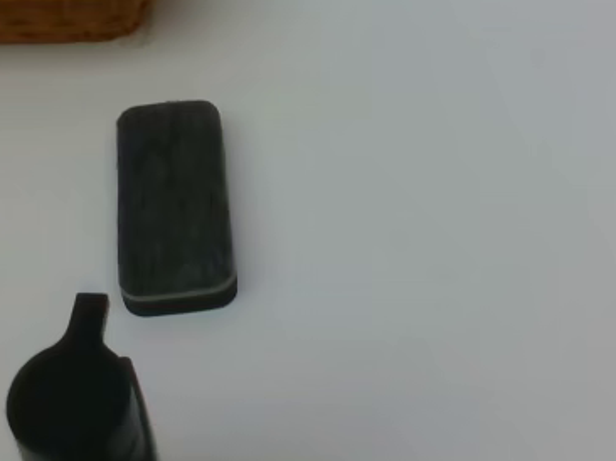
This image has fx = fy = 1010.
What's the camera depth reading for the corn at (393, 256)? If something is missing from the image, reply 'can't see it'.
can't see it
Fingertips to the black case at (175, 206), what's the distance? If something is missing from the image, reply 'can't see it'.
0.330 meters
